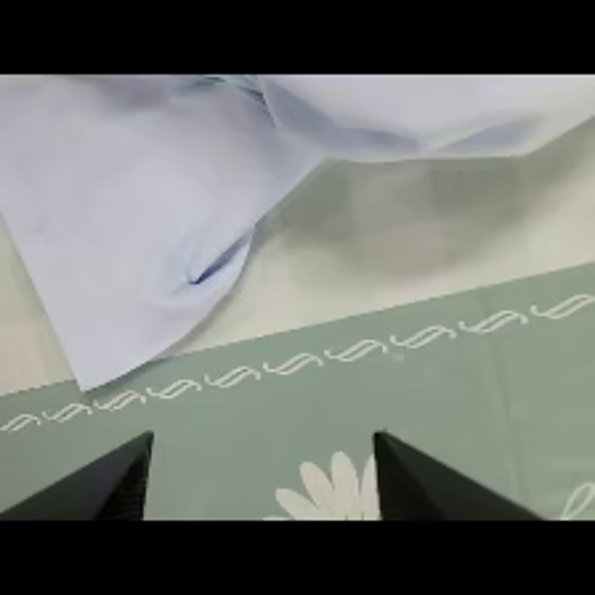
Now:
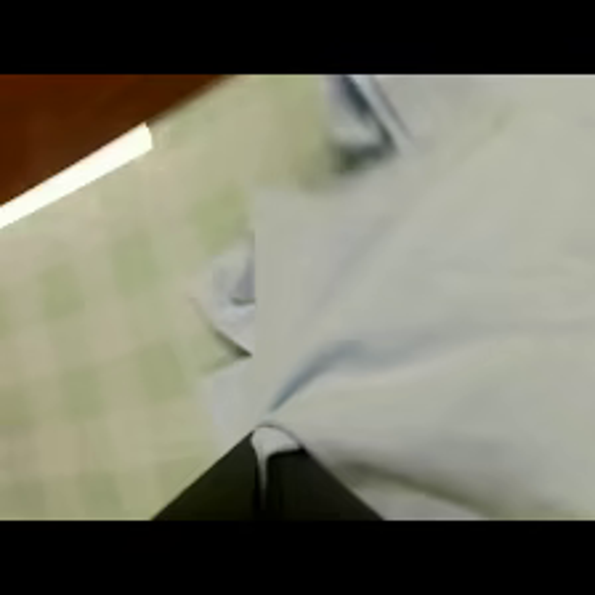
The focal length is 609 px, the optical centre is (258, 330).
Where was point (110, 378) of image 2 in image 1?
out of view
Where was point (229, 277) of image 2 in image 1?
out of view
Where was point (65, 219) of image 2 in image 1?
out of view
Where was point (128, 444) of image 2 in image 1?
out of view
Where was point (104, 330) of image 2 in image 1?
out of view
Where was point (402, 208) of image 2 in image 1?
out of view
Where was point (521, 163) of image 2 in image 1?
out of view
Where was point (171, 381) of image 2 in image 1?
out of view
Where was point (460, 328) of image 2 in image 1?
out of view
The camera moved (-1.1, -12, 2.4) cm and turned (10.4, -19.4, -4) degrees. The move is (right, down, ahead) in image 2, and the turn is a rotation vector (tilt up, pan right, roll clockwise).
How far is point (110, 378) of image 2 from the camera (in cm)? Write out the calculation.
Same point in image 1: out of view, so can't triangulate
Depth ~ 44.2 cm
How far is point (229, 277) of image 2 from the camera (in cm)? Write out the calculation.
Same point in image 1: out of view, so can't triangulate
Depth ~ 39.1 cm
